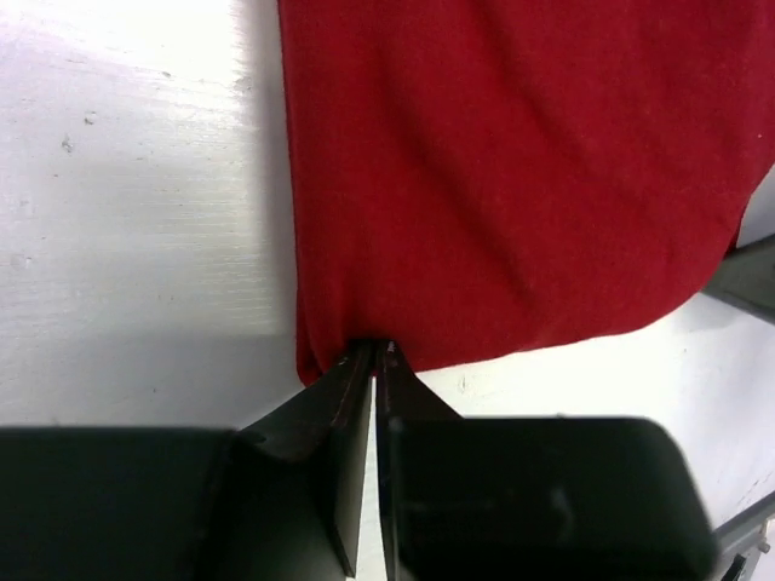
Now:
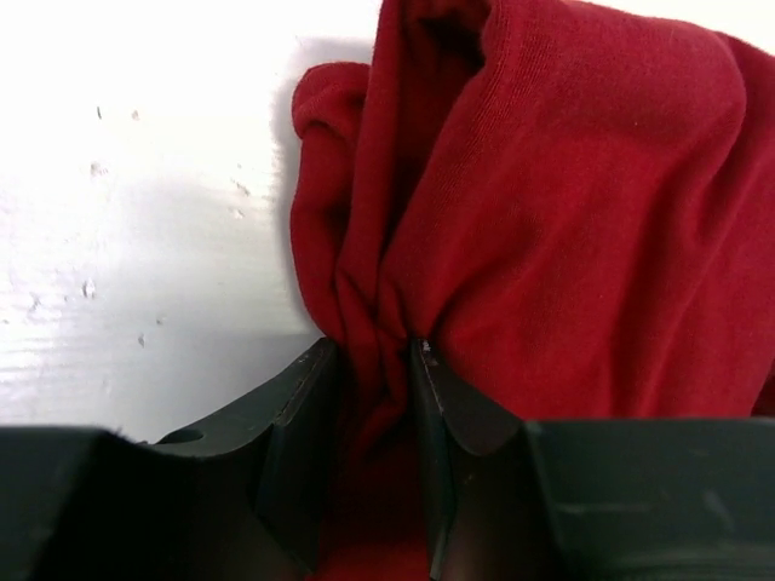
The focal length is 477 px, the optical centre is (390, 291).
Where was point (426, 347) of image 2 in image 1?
on the gripper
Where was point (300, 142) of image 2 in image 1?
out of view
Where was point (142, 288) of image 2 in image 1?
[58, 71]
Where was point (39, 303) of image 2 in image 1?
out of view
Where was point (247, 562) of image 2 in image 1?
on the gripper
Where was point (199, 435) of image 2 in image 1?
on the gripper
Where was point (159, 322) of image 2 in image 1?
[87, 123]
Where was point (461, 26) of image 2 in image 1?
out of view
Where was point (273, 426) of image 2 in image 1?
on the gripper
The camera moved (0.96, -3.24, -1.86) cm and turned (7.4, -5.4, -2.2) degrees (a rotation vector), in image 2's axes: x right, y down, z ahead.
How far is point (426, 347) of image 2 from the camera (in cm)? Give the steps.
In image 1: it moves with the camera, so can't triangulate
Depth by eye ≈ 13.2 cm
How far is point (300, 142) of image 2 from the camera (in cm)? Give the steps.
In image 1: out of view, so can't triangulate
Depth by eye ≈ 13.2 cm
